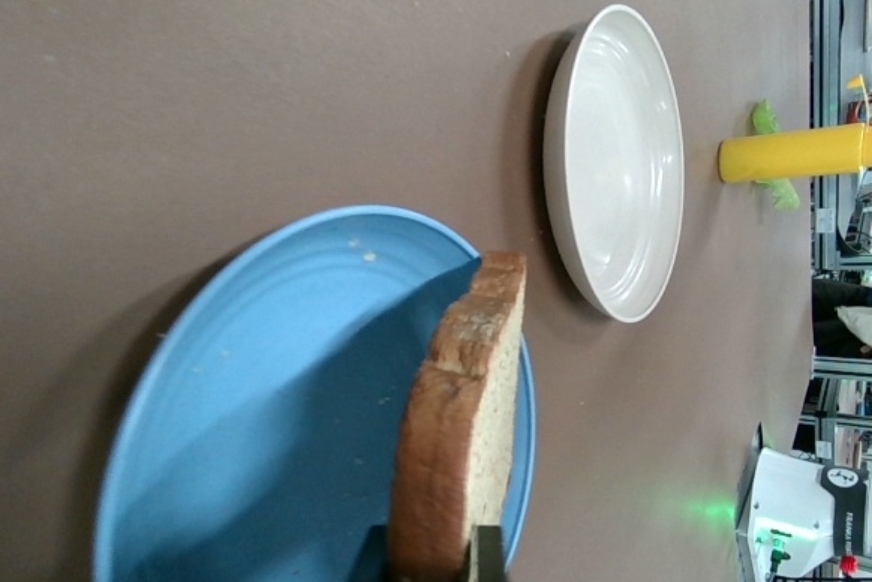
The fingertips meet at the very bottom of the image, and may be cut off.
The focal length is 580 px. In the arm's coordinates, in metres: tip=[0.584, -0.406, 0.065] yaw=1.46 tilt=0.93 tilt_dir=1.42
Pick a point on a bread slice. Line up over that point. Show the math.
Bread slice: pixel (456, 468)
Where the gripper would land: (298, 507)
Error right in the image ≈ -0.019 m (measured in the arm's xy plane; from this camera angle, the point appears right of the landing spot)
Error up in the image ≈ 0.037 m
Image right, in the arm's axes = (cos(yaw), sin(yaw)) = (cos(1.46), sin(1.46)) = (0.111, 0.994)
Image up, in the arm's axes = (-sin(yaw), cos(yaw)) = (-0.994, 0.111)
Move = error right × image right + error up × image up = -0.019 × (0.111, 0.994) + 0.037 × (-0.994, 0.111) = (-0.039, -0.015) m
New position = tip + move = (0.584, -0.406) + (-0.039, -0.015) = (0.545, -0.421) m
Distance to move = √((-0.039)² + (-0.015)²) = 0.042 m
Already lined up (within 0.02 m)? 0.042 ≥ 0.02, so no
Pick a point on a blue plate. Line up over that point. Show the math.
Blue plate: pixel (243, 483)
Where the gripper would land: (298, 507)
Error right in the image ≈ -0.020 m
Error up in the image ≈ 0.015 m
Image right, in the arm's axes = (cos(yaw), sin(yaw)) = (cos(1.46), sin(1.46)) = (0.111, 0.994)
Image up, in the arm's axes = (-sin(yaw), cos(yaw)) = (-0.994, 0.111)
Move = error right × image right + error up × image up = -0.020 × (0.111, 0.994) + 0.015 × (-0.994, 0.111) = (-0.017, -0.018) m
New position = tip + move = (0.584, -0.406) + (-0.017, -0.018) = (0.567, -0.424) m
Distance to move = √((-0.017)² + (-0.018)²) = 0.025 m
Already lined up (within 0.02 m)? 0.025 ≥ 0.02, so no
